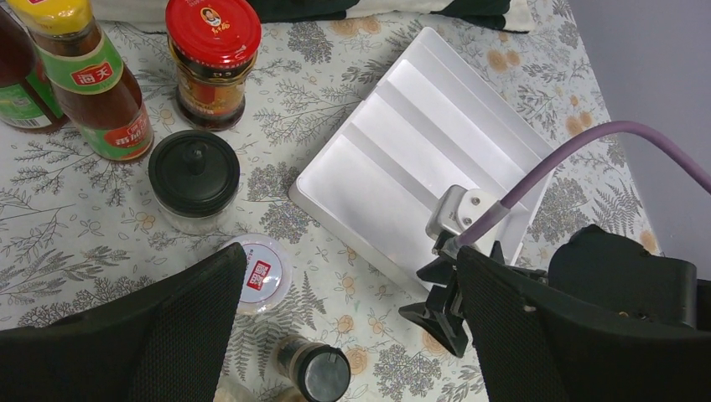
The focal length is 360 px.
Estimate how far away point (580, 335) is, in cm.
6.9
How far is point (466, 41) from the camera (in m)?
0.56
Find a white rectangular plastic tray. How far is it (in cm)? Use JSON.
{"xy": [433, 136], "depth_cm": 48.3}
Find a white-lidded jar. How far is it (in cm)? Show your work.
Pixel: (270, 268)
Edges: (251, 234), (270, 309)
Apparent size = √((270 − 251)² + (309 − 234)²) = 77 px
True size ≈ 5.8 cm
Distance from the camera = focal length × true size ÷ apparent size = 360 × 5.8 ÷ 77 = 27.1 cm
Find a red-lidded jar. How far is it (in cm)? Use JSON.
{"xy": [213, 25], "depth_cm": 25.7}
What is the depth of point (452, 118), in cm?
50.9
